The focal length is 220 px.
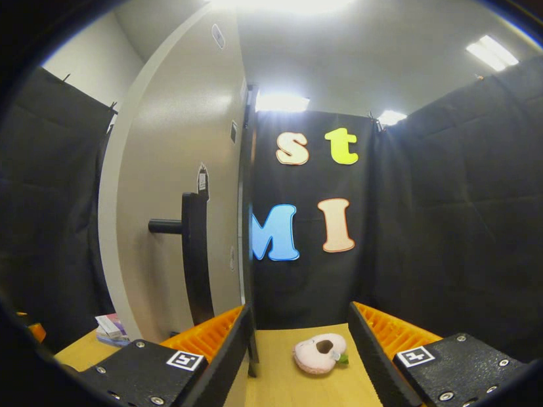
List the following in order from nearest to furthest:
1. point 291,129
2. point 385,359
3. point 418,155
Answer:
point 385,359, point 418,155, point 291,129

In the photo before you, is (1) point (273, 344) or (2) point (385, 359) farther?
(1) point (273, 344)

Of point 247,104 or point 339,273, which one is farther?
point 339,273

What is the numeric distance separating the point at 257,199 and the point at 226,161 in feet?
2.10

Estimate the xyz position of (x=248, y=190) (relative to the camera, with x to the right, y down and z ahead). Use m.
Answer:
(-0.045, -0.030, 0.409)

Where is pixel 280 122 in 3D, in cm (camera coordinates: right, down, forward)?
(4.1, -51.9, 110.5)

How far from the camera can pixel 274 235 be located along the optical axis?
3.038 ft

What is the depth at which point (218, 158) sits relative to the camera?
0.978 feet

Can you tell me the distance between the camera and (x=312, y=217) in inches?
37.53

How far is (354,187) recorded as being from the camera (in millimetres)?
998

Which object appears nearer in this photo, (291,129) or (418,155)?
(418,155)

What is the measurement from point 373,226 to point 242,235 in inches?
30.52

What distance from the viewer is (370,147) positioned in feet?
3.52

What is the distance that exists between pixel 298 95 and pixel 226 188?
2.61m

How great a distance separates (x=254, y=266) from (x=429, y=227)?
0.77m

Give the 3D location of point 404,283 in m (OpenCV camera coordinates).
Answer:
(0.548, 0.378, 0.687)

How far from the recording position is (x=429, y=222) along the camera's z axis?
0.66 m

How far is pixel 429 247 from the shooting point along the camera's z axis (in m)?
0.62

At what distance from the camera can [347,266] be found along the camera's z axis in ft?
2.92

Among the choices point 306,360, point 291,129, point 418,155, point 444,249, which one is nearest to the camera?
point 306,360

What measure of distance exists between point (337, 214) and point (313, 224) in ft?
0.42

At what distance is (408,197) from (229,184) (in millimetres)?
807

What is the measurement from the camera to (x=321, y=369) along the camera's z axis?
380 millimetres
